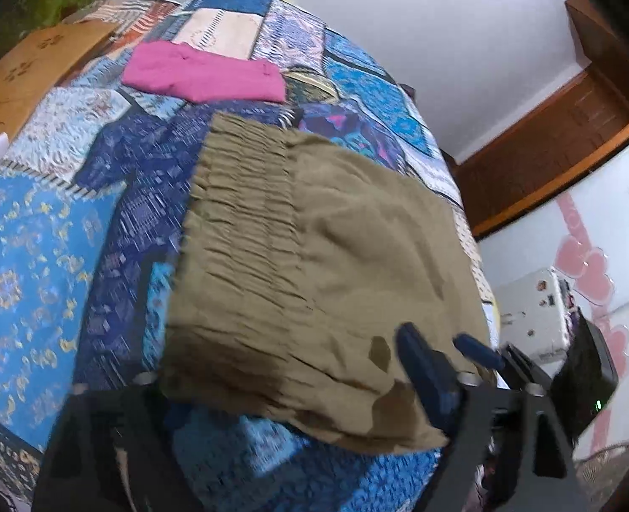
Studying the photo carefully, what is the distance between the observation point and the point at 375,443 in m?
0.111

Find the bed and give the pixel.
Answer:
(32, 259)

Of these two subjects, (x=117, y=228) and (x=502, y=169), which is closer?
(x=117, y=228)

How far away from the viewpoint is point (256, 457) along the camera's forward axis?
87 millimetres

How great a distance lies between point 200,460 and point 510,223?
64.92 inches

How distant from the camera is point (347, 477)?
0.097 metres

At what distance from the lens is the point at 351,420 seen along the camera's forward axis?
4.24 inches

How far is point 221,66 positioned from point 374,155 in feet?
0.995

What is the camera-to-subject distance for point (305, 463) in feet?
0.308

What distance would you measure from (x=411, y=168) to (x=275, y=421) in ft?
1.331

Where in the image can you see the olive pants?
[327, 272]

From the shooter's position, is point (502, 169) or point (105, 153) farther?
point (502, 169)

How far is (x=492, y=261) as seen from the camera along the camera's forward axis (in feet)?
4.190

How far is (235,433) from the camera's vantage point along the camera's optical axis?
0.296ft

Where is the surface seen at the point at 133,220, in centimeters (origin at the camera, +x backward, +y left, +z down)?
(-13.1, 11.2, -2.2)

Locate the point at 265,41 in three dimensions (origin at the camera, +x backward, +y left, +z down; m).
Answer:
(-0.413, 0.102, -0.466)

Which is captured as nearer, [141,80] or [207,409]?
[207,409]

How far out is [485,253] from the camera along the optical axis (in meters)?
1.329

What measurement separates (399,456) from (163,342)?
149 mm
